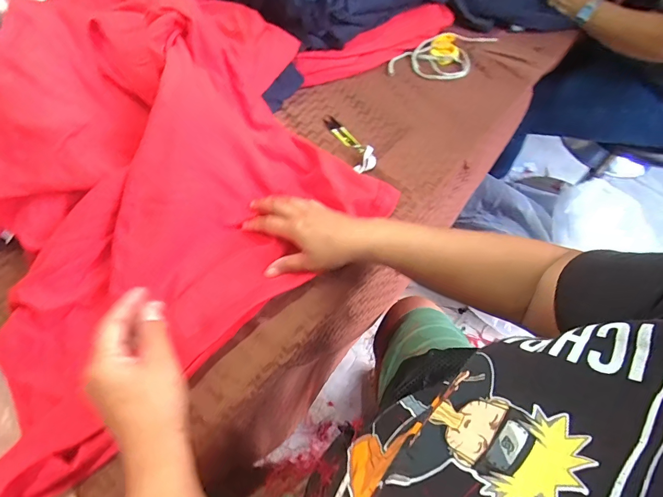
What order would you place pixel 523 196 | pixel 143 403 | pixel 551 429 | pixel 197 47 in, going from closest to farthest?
pixel 551 429, pixel 143 403, pixel 197 47, pixel 523 196

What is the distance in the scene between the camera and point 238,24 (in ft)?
1.714

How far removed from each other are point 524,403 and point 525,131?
3.482ft

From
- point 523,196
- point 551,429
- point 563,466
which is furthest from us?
point 523,196

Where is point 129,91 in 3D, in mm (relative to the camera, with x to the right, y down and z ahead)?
(-247, -193, 455)

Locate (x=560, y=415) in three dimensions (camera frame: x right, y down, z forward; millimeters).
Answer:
(128, 93, 208)

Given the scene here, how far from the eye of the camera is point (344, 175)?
0.490m

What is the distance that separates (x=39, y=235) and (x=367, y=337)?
54.4 cm

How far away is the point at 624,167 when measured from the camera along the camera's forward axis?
158.8 centimetres

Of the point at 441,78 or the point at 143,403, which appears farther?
the point at 441,78

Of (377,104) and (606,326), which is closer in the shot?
(606,326)

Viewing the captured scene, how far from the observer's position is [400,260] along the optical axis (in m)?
0.394

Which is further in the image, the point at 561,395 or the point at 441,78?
the point at 441,78

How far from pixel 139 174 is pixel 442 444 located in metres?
0.358

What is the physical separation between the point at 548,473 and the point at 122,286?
384 mm

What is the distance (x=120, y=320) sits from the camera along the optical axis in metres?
0.301

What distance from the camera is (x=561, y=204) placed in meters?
0.970

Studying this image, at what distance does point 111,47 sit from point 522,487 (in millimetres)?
583

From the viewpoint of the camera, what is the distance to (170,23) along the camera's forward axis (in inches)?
15.77

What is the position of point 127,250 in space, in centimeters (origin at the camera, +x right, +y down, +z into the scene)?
(-21.0, 0.2, 38.3)

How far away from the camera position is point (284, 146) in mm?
498

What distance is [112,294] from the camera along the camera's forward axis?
0.382 meters

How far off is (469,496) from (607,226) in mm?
1364
